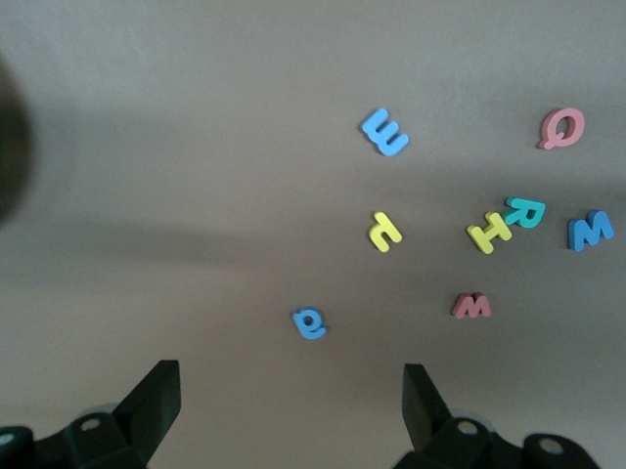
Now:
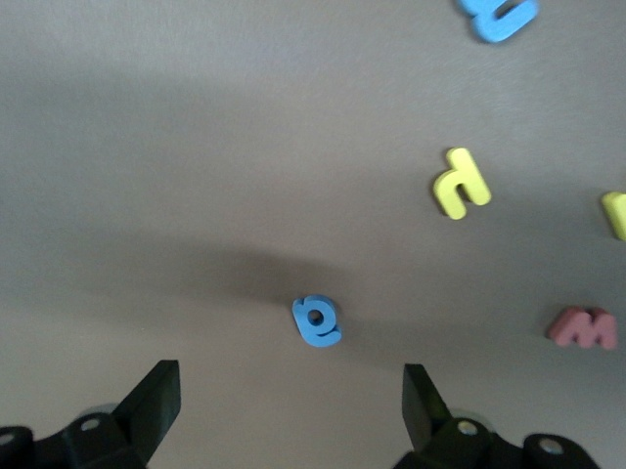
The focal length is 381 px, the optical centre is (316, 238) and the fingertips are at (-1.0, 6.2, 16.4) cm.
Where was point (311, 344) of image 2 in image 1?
[306, 338]
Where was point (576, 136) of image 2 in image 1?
[445, 198]
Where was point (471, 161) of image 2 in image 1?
[388, 219]
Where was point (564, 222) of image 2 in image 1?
[448, 245]
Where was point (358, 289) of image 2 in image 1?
[332, 300]
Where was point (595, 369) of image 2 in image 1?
[484, 330]
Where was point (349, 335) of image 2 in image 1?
[331, 329]
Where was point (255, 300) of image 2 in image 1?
[268, 314]
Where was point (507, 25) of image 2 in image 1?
[394, 147]
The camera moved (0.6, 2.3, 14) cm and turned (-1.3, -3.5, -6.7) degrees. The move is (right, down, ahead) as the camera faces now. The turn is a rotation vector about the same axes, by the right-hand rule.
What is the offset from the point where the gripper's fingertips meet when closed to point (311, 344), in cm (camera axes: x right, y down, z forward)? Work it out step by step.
Same point in image 1: (306, 338)
Lens distortion: small
Corrected for the turn = (306, 338) rotated by (1.3, 3.5, 6.7) degrees = (318, 328)
Parallax in y = 328 - 344 = -16 px
Pixels from centre = 328 - 238 = 90 px
Depth = (focal length × move down - pixels from centre × move ahead) / parallax = (381 × 2.3 - 90 × 14) / (-16) = (876.3 - 1260) / (-16) = -383.7 / (-16) = 24.0 cm
Right of the camera = (x - centre x) × depth / focal length = (311 - 316) × 24.0 / 381 = -0.3 cm
Down from the camera = (y - centre y) × depth / focal length = (344 - 238) × 24.0 / 381 = 6.7 cm
From the fingertips = (right, down, depth) - fingertips = (-0.3, 6.7, 24.0) - (-1.0, 6.2, 16.4) = (0.7, 0.5, 7.6) cm
Would closing now pinch that exact spot? no
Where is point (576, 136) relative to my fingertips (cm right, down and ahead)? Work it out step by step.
Same point in image 1: (445, 198)
Lens distortion: small
Corrected for the turn = (445, 198) rotated by (1.3, 3.5, 6.7) degrees = (476, 205)
Parallax in x = 476 - 576 = -100 px
Pixels from centre = 476 - 316 = 160 px
Depth = (focal length × move right - pixels from centre × move ahead) / parallax = (381 × 0.6 - 160 × 14) / (-100) = (228.6 - 2240) / (-100) = -2011.4 / (-100) = 20.1 cm
Right of the camera ≈ 13.9 cm
Down from the camera ≈ -5.5 cm
From the fingertips = (right, down, depth) - fingertips = (13.9, -5.5, 20.1) - (-1.0, 6.2, 16.4) = (14.9, -11.7, 3.7) cm
Would closing now pinch that exact spot? no
